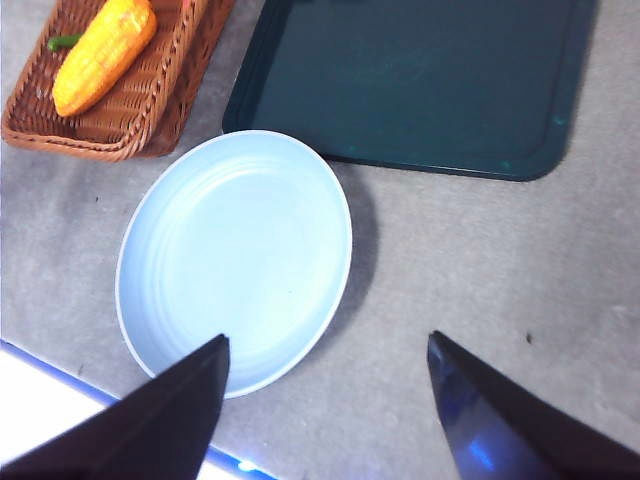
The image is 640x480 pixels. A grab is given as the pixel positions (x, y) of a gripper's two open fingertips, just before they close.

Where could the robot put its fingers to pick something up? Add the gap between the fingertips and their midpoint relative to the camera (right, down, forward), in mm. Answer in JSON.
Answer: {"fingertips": [[279, 175], [297, 134]], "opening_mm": 36, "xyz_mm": [-31, -65, 351]}

